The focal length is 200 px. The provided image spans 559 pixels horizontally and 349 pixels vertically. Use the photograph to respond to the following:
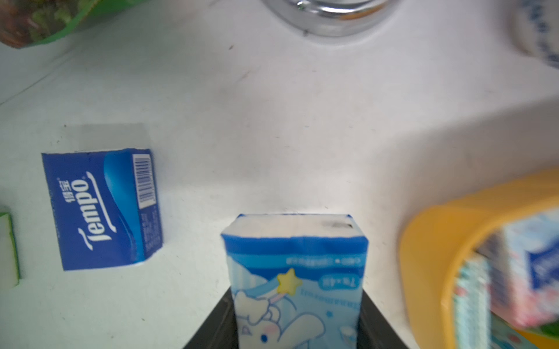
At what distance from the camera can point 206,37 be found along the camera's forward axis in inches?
5.59

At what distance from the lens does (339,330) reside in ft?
0.236

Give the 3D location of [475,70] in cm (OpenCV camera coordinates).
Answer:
(15.6, -8.3, 16.4)

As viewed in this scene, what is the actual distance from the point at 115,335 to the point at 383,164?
0.847 feet

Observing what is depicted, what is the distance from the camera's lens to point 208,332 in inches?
2.45

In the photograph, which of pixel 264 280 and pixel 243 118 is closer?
pixel 264 280

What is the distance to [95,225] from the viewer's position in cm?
12.2

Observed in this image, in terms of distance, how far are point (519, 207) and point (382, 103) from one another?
0.358 feet

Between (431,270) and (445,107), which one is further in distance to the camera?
(445,107)

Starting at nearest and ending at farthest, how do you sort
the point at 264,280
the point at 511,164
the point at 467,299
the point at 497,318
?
the point at 264,280, the point at 467,299, the point at 497,318, the point at 511,164

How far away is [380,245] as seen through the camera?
0.175 meters

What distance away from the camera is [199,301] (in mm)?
164

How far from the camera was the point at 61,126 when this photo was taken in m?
0.139

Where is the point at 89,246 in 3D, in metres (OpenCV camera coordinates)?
(-0.126, 0.042, 0.123)

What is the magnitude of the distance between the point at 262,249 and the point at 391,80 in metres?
0.161

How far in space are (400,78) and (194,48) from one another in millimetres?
160

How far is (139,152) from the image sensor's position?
0.432 ft

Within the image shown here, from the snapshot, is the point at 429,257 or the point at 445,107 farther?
the point at 445,107

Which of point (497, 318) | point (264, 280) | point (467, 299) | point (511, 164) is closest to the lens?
point (264, 280)

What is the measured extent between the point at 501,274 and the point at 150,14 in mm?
294

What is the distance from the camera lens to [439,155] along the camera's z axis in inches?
6.68

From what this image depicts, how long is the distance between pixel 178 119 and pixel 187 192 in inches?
2.04

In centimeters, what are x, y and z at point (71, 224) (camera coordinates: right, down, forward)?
(-13.5, 2.8, 12.1)
